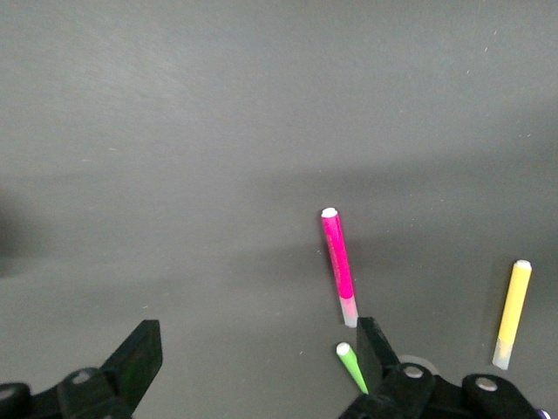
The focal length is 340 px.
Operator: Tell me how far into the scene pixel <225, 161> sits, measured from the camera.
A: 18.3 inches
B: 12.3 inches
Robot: B
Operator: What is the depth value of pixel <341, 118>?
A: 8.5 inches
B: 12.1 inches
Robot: B
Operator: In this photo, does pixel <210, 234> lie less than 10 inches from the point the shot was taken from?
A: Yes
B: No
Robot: B
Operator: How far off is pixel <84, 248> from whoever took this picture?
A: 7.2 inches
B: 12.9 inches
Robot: B
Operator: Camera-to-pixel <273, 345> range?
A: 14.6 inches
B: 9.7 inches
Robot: A
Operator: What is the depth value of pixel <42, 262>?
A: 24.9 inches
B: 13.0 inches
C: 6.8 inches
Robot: B
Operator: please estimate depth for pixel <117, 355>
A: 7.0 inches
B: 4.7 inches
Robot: B
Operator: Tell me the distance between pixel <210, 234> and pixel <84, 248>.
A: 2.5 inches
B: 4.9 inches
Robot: B
